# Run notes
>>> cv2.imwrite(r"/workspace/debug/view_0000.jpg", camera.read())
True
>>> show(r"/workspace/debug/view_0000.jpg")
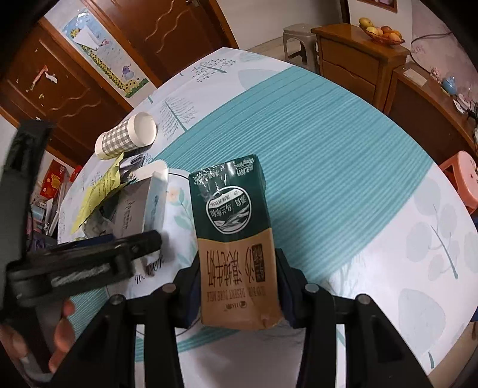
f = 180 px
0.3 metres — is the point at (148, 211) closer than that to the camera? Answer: yes
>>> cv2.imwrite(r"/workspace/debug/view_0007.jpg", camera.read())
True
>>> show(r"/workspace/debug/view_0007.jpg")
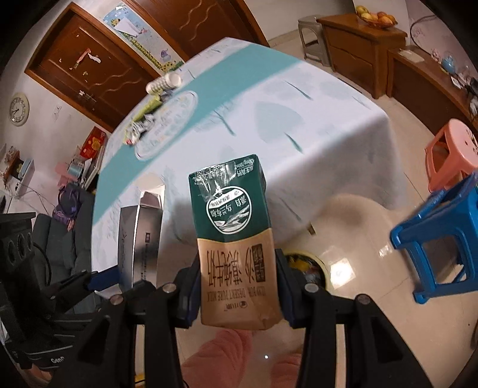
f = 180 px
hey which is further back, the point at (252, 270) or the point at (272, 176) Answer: That would be the point at (272, 176).
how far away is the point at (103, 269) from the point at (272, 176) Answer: About 0.392 metres.
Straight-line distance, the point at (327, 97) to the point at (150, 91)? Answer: I'd say 0.471 metres.
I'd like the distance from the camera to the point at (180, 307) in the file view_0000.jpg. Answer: That's 0.070 metres.
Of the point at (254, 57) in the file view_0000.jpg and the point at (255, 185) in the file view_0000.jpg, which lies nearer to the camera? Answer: It's the point at (255, 185) in the file view_0000.jpg.
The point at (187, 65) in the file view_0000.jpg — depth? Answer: Roughly 1.397 metres from the viewpoint.
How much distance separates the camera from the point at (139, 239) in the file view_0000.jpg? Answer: The camera is 0.124 metres from the point at (139, 239) in the file view_0000.jpg.
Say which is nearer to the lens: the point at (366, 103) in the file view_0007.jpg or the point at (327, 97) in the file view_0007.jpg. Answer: Pretty sure it's the point at (366, 103) in the file view_0007.jpg.
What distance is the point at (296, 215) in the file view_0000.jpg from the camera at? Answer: Somewhere near 0.137 metres.
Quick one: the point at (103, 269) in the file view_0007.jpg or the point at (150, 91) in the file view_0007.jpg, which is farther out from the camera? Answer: It's the point at (150, 91) in the file view_0007.jpg.
